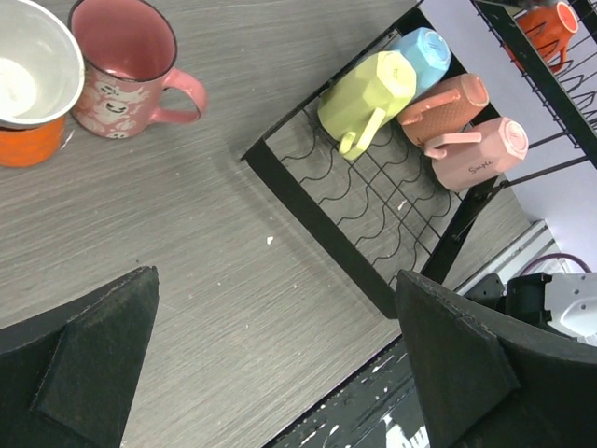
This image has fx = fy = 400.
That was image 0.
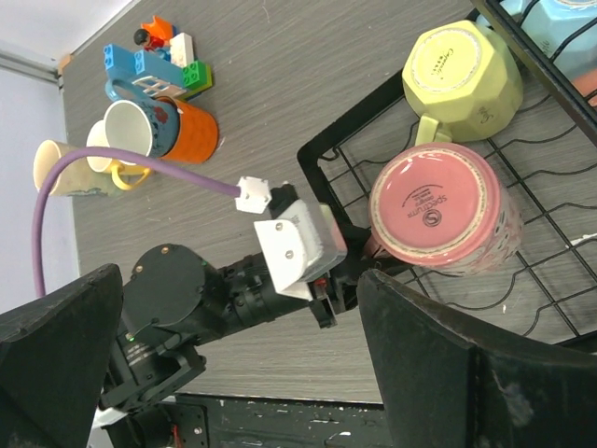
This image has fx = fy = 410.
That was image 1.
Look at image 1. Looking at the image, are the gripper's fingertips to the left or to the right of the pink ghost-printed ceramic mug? Left
